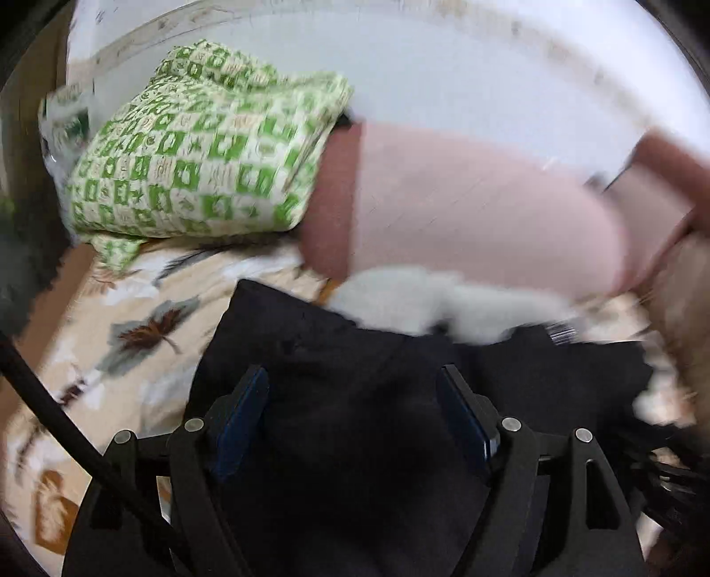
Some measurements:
closer one (the leaf-print bedspread at pixel (x=132, y=319), the pink pillow at pixel (x=466, y=199)): The leaf-print bedspread.
the spot at pixel (x=333, y=92) depth estimate: 0.351 m.
closer one (the spot at pixel (x=230, y=469), the green-and-white patterned pillow at pixel (x=199, y=146)): The spot at pixel (x=230, y=469).
lens-to-spot at pixel (x=449, y=409) distance: 0.094 m.
the spot at pixel (x=312, y=230) camera range: 0.403 m.
nearer of the spot at pixel (x=403, y=157) and the spot at pixel (x=306, y=134): The spot at pixel (x=306, y=134).
distance camera to the spot at pixel (x=312, y=168): 0.328 m.
